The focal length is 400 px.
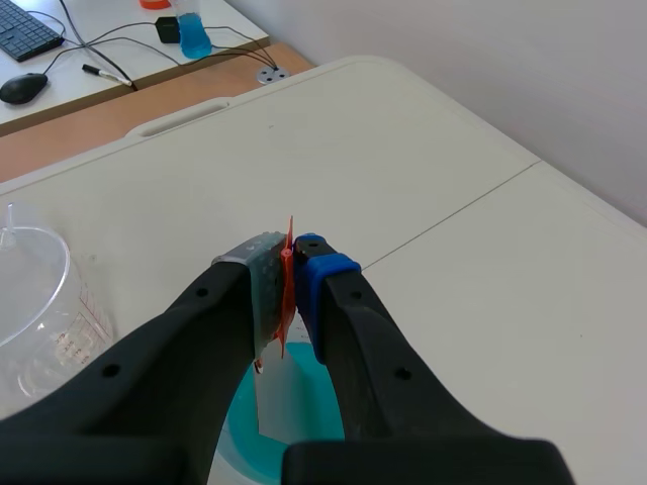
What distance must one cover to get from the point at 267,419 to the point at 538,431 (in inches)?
6.81

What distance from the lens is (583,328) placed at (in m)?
0.29

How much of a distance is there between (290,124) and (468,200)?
0.20 metres

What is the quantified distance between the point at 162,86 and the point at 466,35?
0.62 metres

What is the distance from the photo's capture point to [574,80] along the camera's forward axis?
0.47 m

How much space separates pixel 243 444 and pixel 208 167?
0.26m

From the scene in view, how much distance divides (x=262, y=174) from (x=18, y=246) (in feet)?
0.67

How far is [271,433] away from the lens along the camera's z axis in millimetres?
232

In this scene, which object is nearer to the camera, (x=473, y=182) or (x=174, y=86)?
(x=473, y=182)

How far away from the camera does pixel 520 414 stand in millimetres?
258

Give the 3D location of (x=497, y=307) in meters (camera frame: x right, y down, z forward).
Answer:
(0.130, 0.052, 0.305)

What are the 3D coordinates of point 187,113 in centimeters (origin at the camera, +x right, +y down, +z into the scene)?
(-16.3, -14.6, 45.3)

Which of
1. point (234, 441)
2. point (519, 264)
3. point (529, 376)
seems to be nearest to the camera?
point (234, 441)

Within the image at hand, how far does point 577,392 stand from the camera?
266mm

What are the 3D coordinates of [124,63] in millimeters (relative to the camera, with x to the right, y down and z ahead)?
(-457, -396, 874)

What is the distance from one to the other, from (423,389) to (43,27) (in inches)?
48.71

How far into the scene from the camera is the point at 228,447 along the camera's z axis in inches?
9.25

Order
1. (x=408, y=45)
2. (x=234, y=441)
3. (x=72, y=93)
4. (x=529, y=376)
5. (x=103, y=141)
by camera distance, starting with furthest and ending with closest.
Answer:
(x=72, y=93)
(x=103, y=141)
(x=408, y=45)
(x=529, y=376)
(x=234, y=441)

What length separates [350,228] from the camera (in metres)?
0.35

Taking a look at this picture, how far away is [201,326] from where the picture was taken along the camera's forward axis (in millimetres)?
80

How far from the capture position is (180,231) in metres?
0.34

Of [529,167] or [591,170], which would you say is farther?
[591,170]

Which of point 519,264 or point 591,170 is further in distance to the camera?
point 591,170
